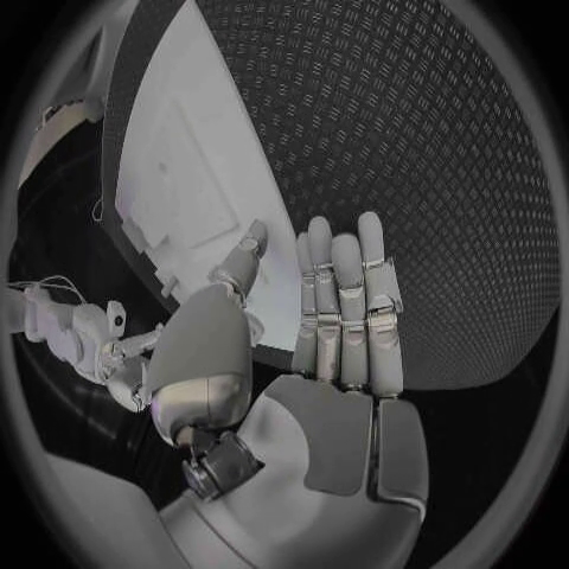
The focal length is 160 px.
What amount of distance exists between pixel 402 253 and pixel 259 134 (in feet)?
0.439

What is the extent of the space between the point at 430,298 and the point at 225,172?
21.5 cm

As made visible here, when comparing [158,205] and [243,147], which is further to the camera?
[158,205]

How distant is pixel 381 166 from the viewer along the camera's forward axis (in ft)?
0.273

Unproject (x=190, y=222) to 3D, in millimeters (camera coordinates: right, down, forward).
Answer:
(-110, -56, 160)

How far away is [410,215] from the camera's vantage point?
0.092 meters

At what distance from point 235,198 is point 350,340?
128 mm

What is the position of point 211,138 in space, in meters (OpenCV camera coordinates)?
(-0.060, -0.093, 0.101)

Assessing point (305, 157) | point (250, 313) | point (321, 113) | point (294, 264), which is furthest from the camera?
point (250, 313)

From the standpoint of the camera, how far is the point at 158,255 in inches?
10.68

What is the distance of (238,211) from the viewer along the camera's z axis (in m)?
0.140

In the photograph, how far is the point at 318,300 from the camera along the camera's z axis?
106mm

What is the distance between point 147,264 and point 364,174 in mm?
522

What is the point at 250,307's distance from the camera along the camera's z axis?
9.65 inches

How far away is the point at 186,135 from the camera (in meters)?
0.097

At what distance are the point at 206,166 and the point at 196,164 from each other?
11 mm

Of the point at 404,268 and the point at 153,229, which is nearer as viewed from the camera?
the point at 404,268

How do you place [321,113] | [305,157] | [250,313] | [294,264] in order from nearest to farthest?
1. [321,113]
2. [305,157]
3. [294,264]
4. [250,313]

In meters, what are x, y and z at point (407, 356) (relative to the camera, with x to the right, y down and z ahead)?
(0.183, 0.089, 0.194)

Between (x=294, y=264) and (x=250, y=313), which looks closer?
(x=294, y=264)

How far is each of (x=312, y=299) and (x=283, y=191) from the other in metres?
0.071

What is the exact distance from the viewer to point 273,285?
0.626 ft

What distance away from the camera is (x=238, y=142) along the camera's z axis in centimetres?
10.0
